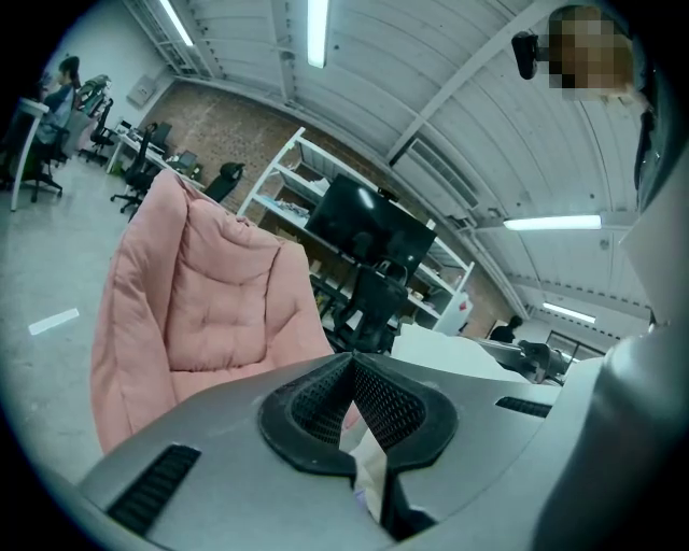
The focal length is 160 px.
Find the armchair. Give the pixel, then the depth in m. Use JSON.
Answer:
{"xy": [206, 313], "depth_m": 0.409}

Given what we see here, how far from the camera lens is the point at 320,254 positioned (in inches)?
95.62

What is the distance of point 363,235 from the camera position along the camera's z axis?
5.438ft

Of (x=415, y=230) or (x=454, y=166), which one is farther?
(x=454, y=166)

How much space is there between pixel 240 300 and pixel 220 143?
322.1 centimetres

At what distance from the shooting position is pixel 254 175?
83.39 inches

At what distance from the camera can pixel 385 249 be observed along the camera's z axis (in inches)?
65.05

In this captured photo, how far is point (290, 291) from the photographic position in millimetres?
637

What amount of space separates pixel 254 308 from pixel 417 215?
2.848 m

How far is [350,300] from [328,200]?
42.11 inches

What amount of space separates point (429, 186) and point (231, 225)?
263.7 centimetres

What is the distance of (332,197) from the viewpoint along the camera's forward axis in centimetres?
163.2

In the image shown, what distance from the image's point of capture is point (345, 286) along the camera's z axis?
2.081 m

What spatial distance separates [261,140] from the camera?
6.640ft

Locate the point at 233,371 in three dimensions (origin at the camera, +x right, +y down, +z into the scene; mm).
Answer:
(-383, 325, 428)

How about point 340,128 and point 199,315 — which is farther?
point 340,128

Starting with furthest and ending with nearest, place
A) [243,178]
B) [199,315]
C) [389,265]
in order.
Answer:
[243,178] → [389,265] → [199,315]

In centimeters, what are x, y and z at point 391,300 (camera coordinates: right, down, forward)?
(34.6, 21.2, 127.5)
